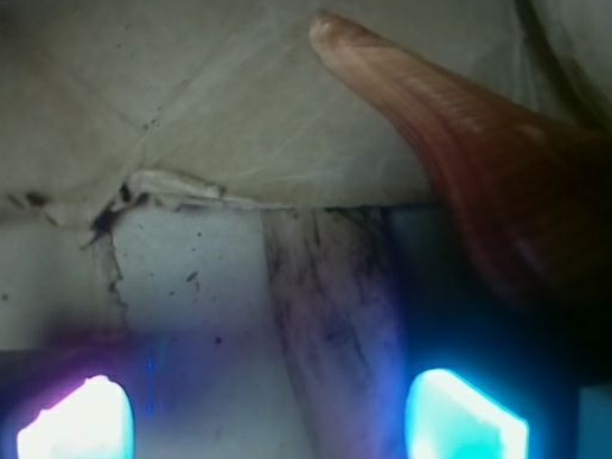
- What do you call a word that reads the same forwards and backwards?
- It is called a palindrome, such as "level".
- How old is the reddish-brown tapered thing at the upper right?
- I can't tell its age from the photo.
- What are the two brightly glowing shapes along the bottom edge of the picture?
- They appear to be the lit-up fingertips of the gripper holding the camera.
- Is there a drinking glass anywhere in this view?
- No, there is no drinking glass in view.
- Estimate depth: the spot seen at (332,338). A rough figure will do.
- About 73 millimeters
